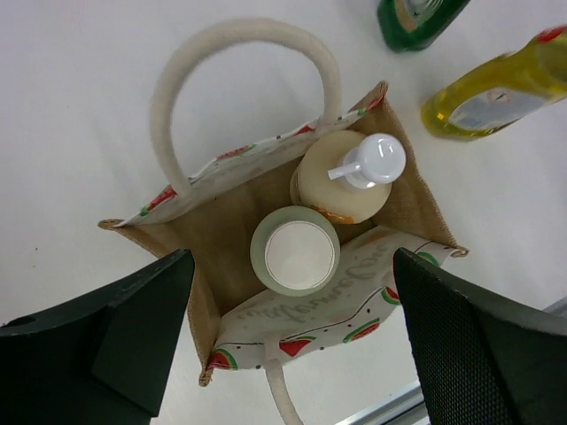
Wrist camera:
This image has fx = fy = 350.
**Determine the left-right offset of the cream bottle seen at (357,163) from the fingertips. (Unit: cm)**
4.0 centimetres to the right

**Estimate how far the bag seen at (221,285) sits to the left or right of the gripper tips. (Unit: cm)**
7.4 centimetres to the left

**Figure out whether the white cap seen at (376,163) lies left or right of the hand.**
Right

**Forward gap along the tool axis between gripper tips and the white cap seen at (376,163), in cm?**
Approximately 7.4 centimetres

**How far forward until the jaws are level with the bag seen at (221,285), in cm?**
Approximately 10.0 centimetres

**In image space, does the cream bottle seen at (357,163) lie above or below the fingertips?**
Above

